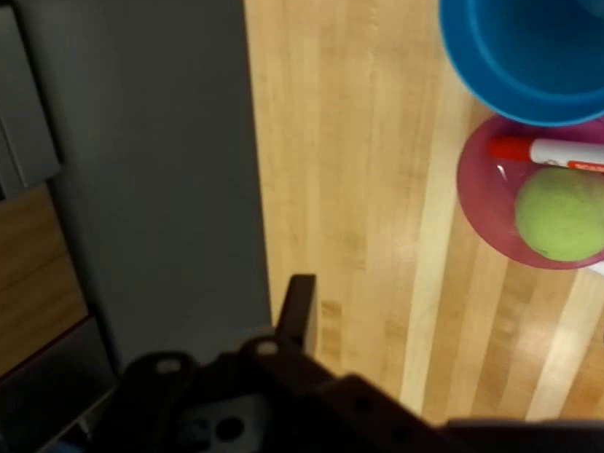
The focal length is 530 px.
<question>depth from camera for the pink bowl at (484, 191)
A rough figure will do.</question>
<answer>386 millimetres</answer>
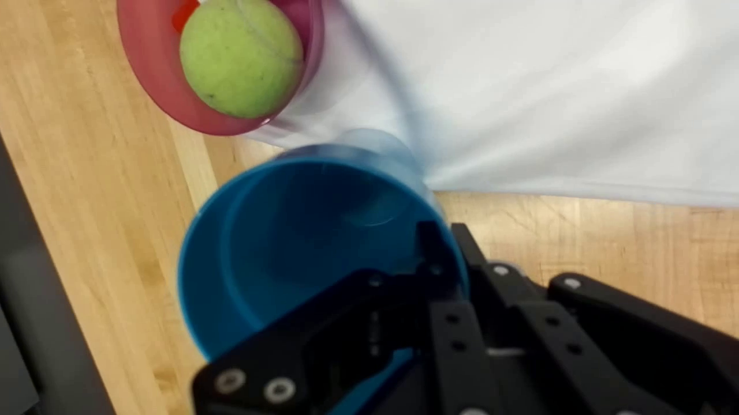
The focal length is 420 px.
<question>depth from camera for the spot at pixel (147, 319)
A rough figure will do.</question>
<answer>366 millimetres</answer>
